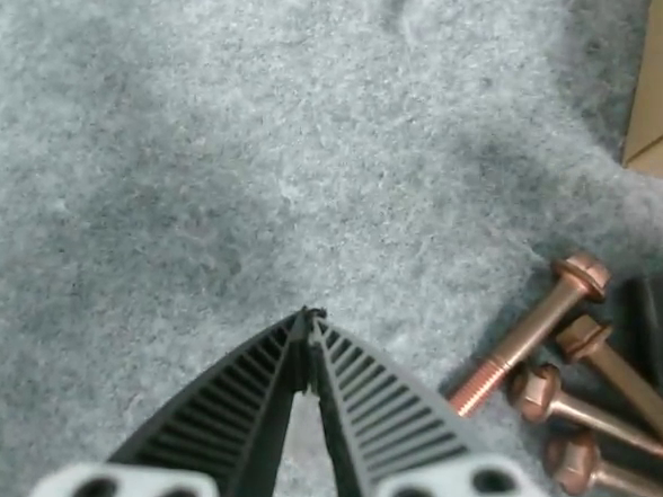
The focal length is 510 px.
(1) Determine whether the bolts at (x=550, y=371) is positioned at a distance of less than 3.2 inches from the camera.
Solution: No.
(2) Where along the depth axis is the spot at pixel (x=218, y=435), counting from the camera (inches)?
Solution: 3.5 inches.
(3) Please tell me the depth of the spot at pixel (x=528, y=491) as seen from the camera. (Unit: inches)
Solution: 2.8 inches.
